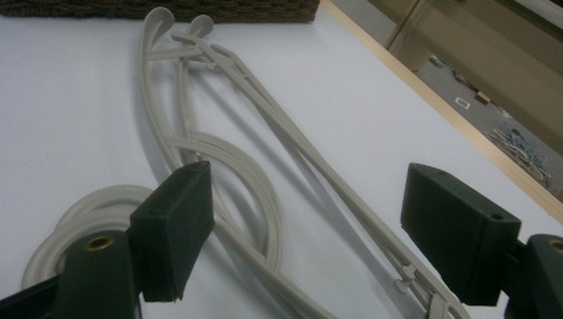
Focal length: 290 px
What depth does the camera see pixel (x=499, y=124) at? Round it.
The camera is 197 cm from pixel (x=499, y=124).
Let me check the distance from pixel (x=198, y=129) to pixel (x=68, y=25). Round it.
Somewhere around 17 cm.
I'm trying to figure out if pixel (x=497, y=186) or pixel (x=472, y=15) is closer to the camera. Which?
Pixel (x=497, y=186), by the look of it.
What is the distance between pixel (x=497, y=186) and pixel (x=472, y=15), measured point to point? Round it.
Somewhere around 138 cm.
Is pixel (x=68, y=25) nearer to the camera than pixel (x=437, y=217), or the other way round?
Pixel (x=437, y=217), I think.
Measure pixel (x=499, y=124) to pixel (x=351, y=249), straight line. Round it.
My estimate is 229 cm.
Along the viewing direction, how far away is pixel (x=198, y=129)? Round it.
Close to 25 cm.
